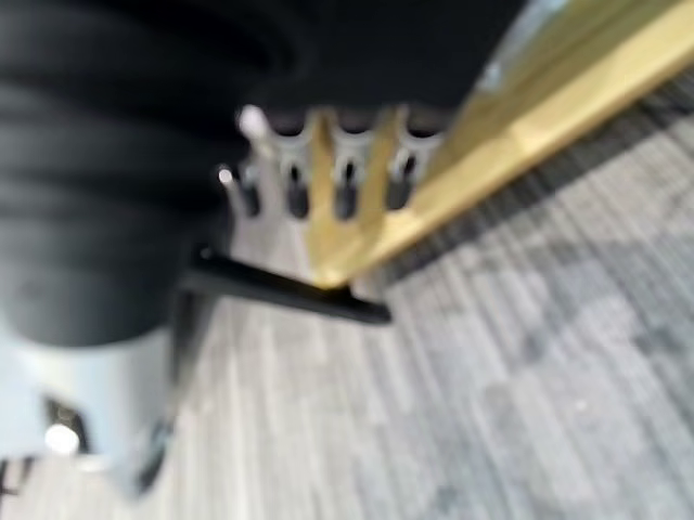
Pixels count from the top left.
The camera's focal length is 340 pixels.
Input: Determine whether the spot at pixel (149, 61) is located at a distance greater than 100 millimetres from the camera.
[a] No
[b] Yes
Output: [a] No
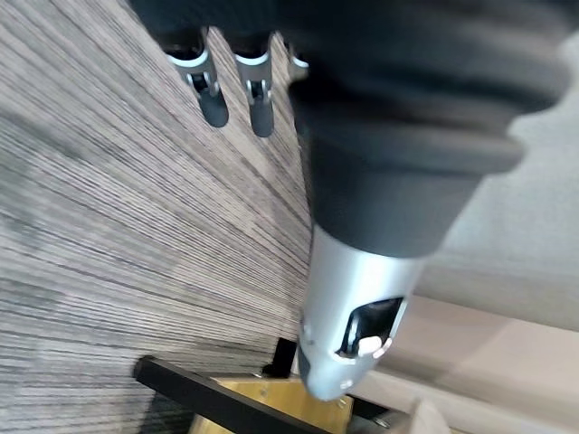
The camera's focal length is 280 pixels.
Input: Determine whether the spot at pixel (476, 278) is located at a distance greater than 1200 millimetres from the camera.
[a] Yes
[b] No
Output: [b] No
